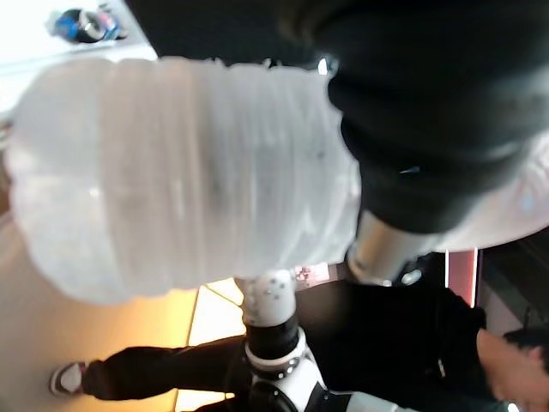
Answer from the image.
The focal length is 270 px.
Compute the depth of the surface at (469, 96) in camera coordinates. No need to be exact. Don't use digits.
six centimetres
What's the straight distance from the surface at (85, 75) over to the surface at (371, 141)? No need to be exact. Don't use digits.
ten centimetres
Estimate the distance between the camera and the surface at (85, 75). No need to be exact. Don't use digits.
ten centimetres
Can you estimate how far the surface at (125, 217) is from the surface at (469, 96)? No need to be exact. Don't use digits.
eleven centimetres
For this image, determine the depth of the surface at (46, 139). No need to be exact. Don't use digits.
nine centimetres
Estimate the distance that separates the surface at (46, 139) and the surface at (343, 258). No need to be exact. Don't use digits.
eleven centimetres
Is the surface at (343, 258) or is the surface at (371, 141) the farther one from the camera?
the surface at (343, 258)
